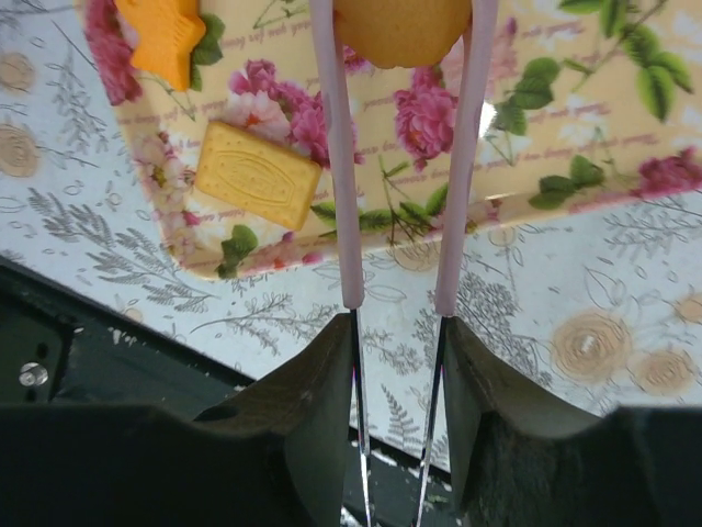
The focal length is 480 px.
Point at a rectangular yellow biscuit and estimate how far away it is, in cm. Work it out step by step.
Location: (252, 175)
Opposite edges: (202, 152), (312, 199)
Span in pixels = sqrt((312 - 202)^2 + (199 - 152)^2) = 120 px
Real span: about 5.6 cm
Distance from the camera = focal length * real span / span in pixels = 480 * 5.6 / 120 = 22.4 cm
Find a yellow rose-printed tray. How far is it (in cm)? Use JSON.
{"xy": [654, 93], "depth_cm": 20.4}
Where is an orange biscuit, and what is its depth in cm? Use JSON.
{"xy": [169, 26], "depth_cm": 19.9}
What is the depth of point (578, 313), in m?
0.24
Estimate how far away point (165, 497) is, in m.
0.03
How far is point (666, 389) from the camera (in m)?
0.25
